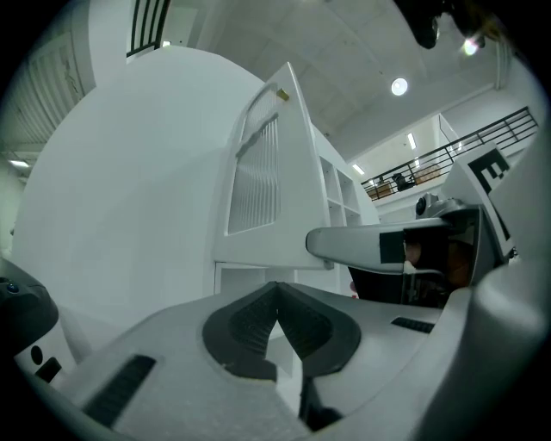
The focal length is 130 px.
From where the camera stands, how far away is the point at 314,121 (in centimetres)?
373.9

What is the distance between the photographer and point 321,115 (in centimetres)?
361.8

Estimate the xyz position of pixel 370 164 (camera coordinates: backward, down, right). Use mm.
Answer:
(-4007, -2055, 3530)

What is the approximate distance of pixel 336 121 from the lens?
373.9 cm

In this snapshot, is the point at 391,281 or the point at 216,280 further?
the point at 216,280

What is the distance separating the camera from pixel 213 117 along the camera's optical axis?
0.673 m

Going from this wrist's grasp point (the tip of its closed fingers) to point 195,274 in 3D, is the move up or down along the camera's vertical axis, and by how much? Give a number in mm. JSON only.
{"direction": "down", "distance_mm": 176}

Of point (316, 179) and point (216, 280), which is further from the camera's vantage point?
point (216, 280)

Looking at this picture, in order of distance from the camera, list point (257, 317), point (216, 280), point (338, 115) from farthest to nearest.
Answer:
point (338, 115) > point (216, 280) > point (257, 317)

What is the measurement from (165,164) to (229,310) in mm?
721

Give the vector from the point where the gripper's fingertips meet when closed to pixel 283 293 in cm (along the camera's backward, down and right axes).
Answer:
(1.6, 0.5, -0.2)

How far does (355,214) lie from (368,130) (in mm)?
4769

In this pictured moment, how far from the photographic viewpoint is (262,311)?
82 mm

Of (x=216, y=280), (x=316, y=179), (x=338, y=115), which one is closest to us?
(x=316, y=179)

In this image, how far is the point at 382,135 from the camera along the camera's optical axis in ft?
10.598

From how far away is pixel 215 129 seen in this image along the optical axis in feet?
2.179

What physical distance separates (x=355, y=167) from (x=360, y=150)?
0.784 meters

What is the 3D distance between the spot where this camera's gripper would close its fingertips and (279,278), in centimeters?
44.8

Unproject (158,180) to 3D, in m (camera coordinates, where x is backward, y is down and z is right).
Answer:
(-0.456, -0.174, -0.526)

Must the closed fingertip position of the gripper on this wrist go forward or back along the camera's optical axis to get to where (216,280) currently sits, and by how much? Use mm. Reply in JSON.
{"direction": "forward", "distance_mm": 194}

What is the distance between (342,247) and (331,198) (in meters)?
0.812

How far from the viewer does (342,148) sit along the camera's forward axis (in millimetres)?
4084

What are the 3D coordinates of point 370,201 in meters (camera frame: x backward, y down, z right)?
(-2.007, -0.306, 1.686)

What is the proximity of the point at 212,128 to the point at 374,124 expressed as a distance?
5366 millimetres

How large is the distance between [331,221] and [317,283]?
0.431 metres

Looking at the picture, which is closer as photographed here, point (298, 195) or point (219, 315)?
point (219, 315)

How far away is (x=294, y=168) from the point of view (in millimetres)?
153
